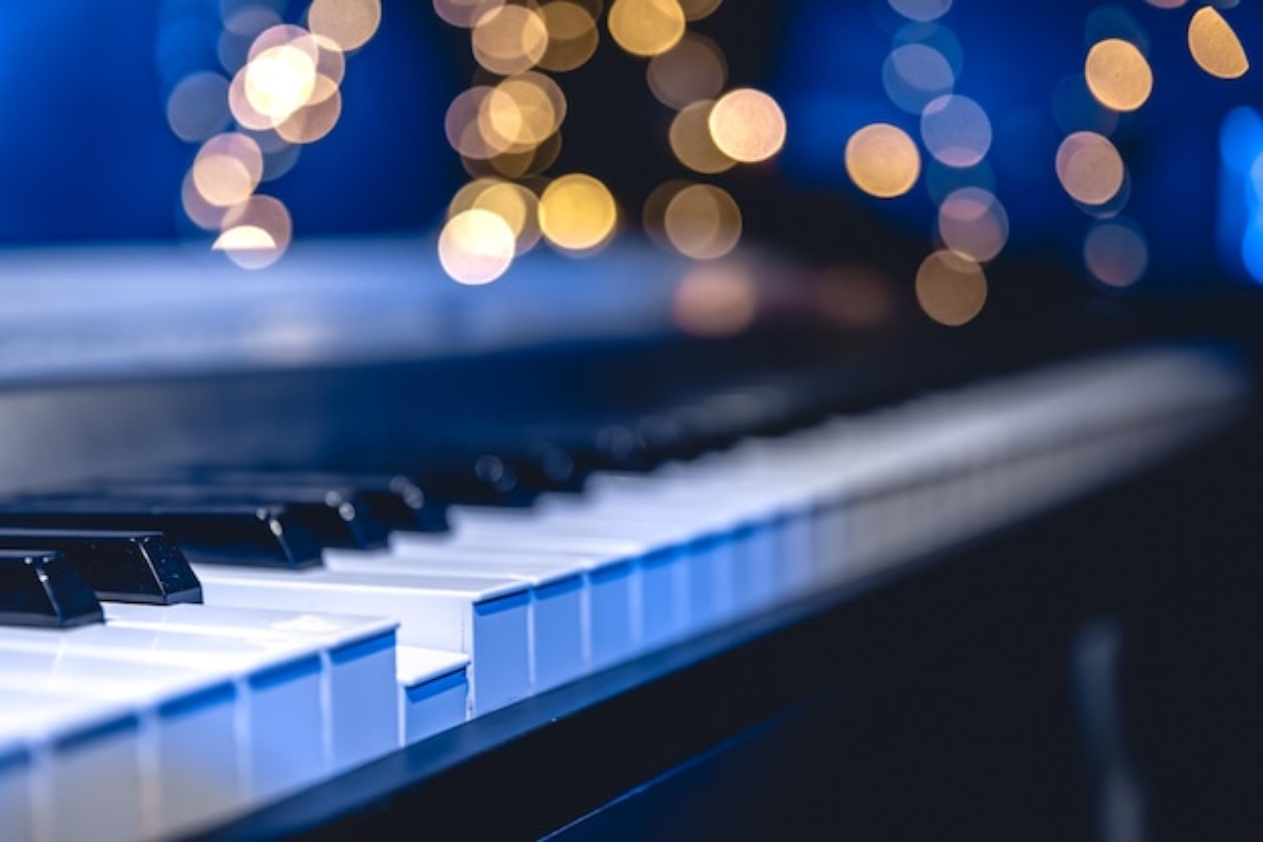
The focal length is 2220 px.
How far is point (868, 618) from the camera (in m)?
0.56
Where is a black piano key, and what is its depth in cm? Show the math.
Location: (293, 497)
Edge pixels: (99, 485), (386, 530)
Span in pixels = √((386 - 99)² + (530 - 485)²) = 291 px
Actual span ≈ 6.4 cm
Distance from the camera = focal length × actual span / span in pixels = 2220 × 6.4 / 291 = 48.8 cm
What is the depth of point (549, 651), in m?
0.45
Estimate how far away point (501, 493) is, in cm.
54.3
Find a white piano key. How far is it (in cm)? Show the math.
Location: (416, 612)
Edge pixels: (194, 568), (529, 645)
Span in pixels = √((529 - 194)² + (645 - 568)²) = 344 px
Actual span ≈ 6.7 cm
Distance from the camera = focal length × actual span / span in pixels = 2220 × 6.7 / 344 = 43.2 cm
